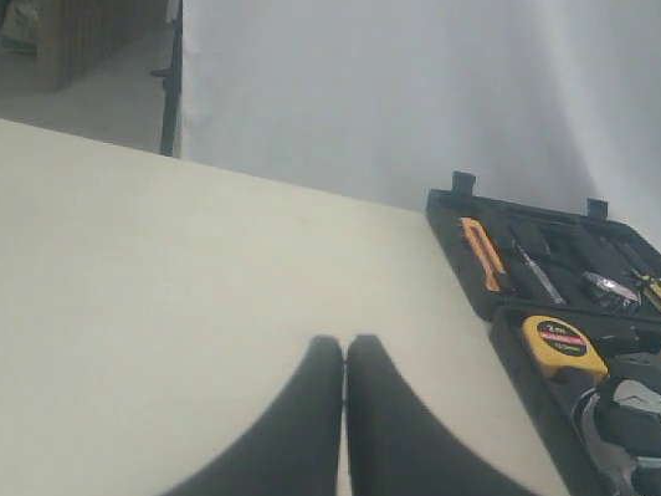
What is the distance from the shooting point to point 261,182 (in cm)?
61.5

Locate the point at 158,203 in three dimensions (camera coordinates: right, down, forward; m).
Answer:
(-0.148, -0.039, 0.533)

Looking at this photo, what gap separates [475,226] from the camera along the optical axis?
0.574 meters

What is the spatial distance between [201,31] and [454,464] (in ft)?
2.098

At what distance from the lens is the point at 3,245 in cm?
43.4

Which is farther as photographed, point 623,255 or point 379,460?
point 623,255

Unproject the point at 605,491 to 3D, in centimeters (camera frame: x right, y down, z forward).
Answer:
(14.3, 12.6, 32.0)

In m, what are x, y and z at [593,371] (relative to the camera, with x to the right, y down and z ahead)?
(0.171, 0.080, 0.398)

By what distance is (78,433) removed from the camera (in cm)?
31.7

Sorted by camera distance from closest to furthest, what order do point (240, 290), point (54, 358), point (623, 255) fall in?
1. point (54, 358)
2. point (240, 290)
3. point (623, 255)

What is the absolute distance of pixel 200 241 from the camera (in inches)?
19.50

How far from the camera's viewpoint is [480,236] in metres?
0.557

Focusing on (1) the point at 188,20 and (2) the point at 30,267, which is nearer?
(2) the point at 30,267

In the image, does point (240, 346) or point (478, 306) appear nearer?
point (240, 346)

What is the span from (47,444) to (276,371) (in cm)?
13.0

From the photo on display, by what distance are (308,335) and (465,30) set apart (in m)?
0.373

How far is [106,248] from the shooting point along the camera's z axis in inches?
18.12

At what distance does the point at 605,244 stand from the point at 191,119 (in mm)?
459

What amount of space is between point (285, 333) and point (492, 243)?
233 mm

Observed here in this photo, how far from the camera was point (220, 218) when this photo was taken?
0.535m

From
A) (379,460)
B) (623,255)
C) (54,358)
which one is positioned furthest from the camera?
(623,255)

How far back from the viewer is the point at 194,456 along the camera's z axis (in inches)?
12.49

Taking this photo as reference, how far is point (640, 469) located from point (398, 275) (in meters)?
0.237
